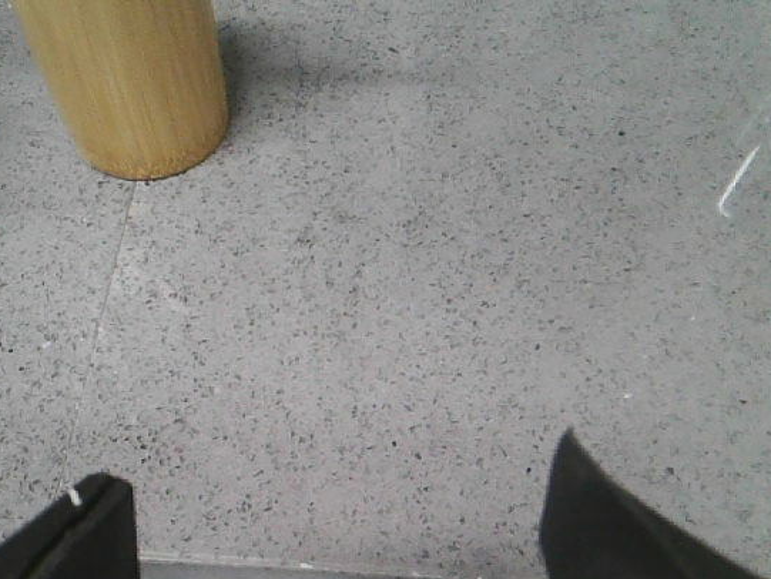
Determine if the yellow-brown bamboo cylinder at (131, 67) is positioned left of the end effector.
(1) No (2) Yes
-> 2
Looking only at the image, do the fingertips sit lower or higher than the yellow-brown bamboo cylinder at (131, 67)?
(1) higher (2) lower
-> 2
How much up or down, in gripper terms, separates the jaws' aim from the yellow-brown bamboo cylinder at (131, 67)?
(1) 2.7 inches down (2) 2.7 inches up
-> 2
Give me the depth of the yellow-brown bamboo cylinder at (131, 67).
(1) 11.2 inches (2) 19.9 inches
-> 1
